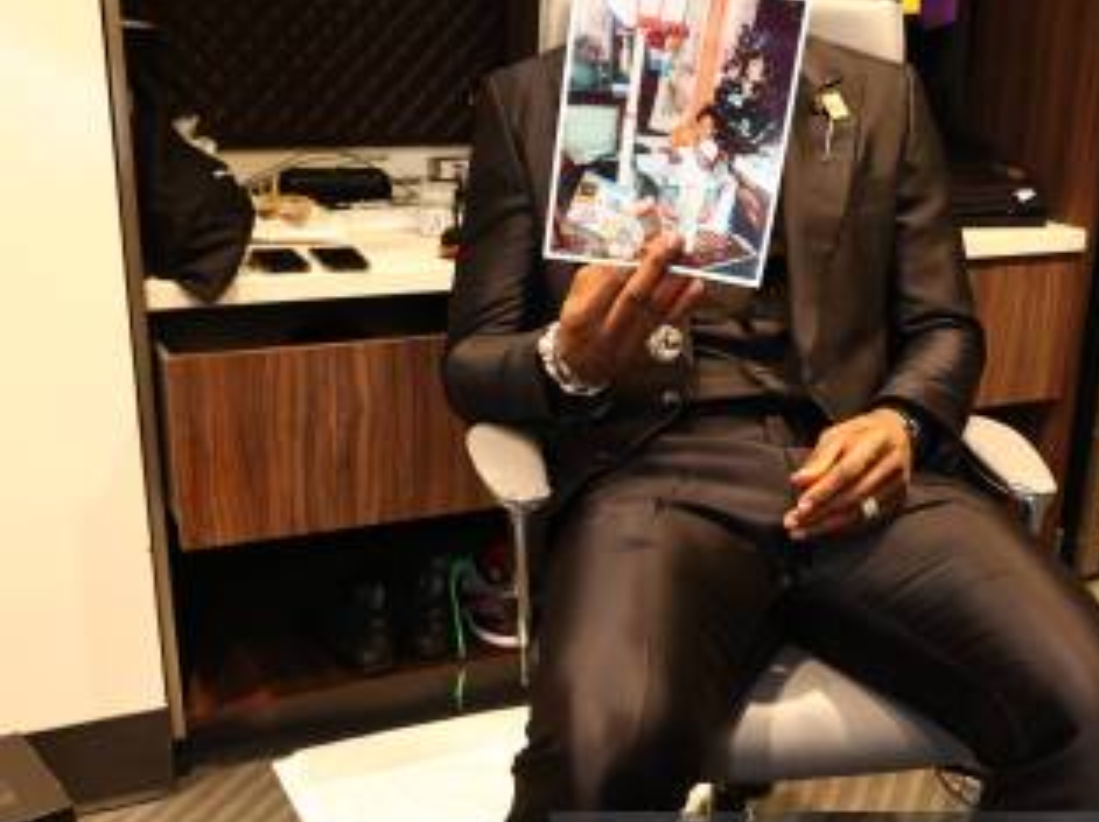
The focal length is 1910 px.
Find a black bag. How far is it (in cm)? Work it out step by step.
Pixel: (180, 183)
Opposite edges: (131, 26), (215, 299)
Span in pixels = sqrt((215 - 131)**2 + (299 - 26)**2) = 286 px
Real span ~ 30.4 cm
Distance = focal length * real span / span in pixels = 1910 * 30.4 / 286 = 203.0 cm
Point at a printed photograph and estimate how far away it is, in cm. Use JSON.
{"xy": [673, 120], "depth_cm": 156.5}
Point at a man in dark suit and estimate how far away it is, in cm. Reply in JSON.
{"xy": [670, 648], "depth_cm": 149.3}
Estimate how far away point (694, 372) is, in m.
1.735
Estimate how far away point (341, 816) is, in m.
2.199
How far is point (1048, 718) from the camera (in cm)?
148.8
